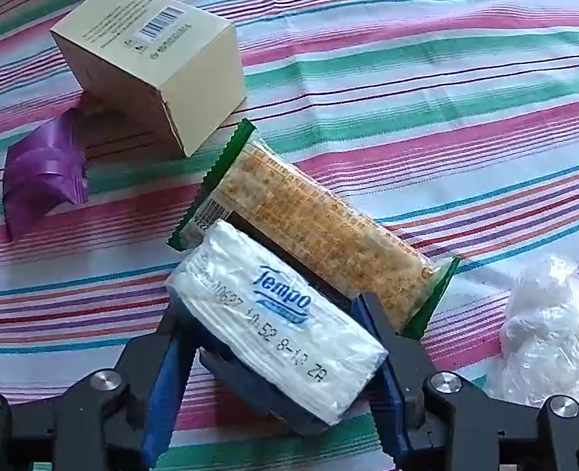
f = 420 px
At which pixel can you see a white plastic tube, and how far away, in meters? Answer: not in this picture
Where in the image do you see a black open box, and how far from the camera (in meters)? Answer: not in frame
Locate a green-ended cracker packet with one point. Answer: (317, 227)
